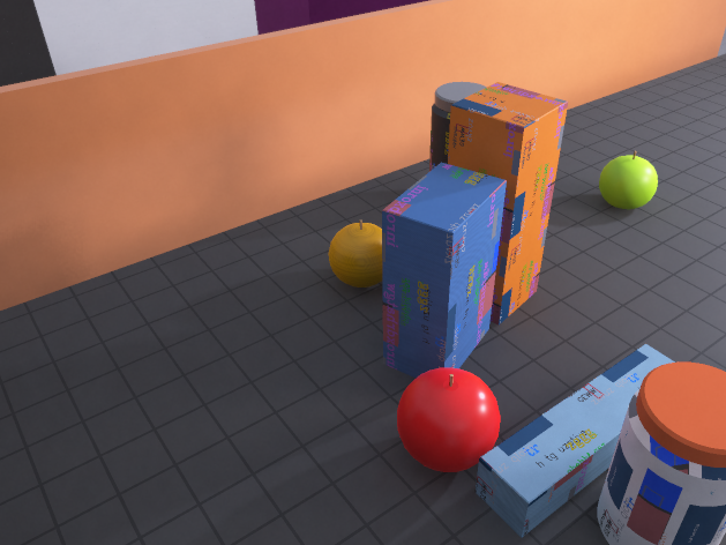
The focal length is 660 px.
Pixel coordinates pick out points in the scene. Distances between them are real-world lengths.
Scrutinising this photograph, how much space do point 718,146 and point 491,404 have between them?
0.684 m

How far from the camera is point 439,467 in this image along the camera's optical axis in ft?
1.526

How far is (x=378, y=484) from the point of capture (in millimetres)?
485

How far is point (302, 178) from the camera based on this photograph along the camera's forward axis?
101.3 cm

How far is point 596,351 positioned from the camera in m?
0.592

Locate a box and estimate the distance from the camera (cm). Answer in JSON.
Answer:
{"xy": [440, 268], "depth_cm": 48.8}

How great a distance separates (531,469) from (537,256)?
245 mm

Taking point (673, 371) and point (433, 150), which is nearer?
point (673, 371)

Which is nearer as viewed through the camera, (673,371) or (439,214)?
(673,371)

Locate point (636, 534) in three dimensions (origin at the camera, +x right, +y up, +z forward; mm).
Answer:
(172, -165, 405)

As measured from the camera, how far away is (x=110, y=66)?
78.7 cm

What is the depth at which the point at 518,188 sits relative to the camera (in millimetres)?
539

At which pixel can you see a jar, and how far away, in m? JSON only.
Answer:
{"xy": [682, 460], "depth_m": 0.359}

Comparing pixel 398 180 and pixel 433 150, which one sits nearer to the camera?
pixel 433 150

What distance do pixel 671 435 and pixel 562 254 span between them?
1.249 ft

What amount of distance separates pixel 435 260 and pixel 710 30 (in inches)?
54.23

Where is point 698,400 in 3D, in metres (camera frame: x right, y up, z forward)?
(0.196, -0.074, 0.374)

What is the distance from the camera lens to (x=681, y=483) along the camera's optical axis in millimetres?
362

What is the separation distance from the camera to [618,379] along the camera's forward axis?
50.7cm
